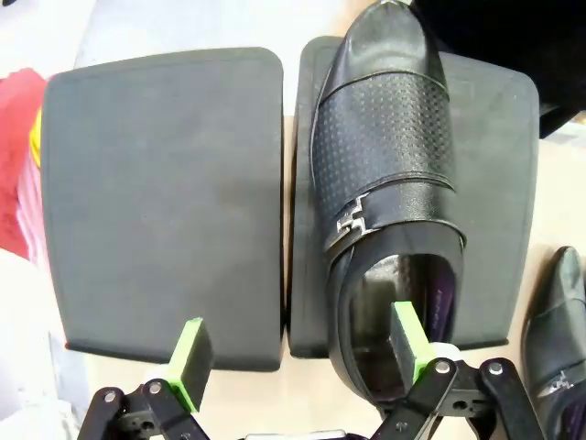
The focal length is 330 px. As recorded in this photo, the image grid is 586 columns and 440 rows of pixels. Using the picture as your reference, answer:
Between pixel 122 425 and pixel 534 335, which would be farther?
pixel 534 335

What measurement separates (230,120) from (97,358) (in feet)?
1.012

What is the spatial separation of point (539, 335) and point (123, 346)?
444 mm

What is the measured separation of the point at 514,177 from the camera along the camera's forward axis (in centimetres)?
23.6

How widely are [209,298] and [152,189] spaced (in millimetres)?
95

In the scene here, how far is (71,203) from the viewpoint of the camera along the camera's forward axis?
234 millimetres

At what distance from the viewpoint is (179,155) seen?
22.9 centimetres

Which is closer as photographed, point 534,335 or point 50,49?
point 534,335

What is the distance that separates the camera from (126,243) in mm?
242

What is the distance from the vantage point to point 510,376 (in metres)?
0.080

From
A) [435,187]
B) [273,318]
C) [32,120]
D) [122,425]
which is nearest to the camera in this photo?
[122,425]

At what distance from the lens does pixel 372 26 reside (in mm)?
192

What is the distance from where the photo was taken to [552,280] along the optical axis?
0.307 m

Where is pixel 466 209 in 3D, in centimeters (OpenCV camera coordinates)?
(13.6, -1.3, 24.0)

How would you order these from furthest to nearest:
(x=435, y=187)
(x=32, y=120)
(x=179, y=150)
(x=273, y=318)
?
1. (x=32, y=120)
2. (x=273, y=318)
3. (x=179, y=150)
4. (x=435, y=187)

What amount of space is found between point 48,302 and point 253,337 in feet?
2.802

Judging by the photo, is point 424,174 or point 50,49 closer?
point 424,174

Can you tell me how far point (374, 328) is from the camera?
0.223 metres

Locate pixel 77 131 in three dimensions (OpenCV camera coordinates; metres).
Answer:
(-0.178, -0.077, 0.223)

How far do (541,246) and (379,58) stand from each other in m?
0.318

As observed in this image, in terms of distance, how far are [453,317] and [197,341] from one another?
143 mm

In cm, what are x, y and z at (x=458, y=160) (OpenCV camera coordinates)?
(12.6, -5.0, 23.2)

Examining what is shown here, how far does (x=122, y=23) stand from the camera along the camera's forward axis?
4.339 feet
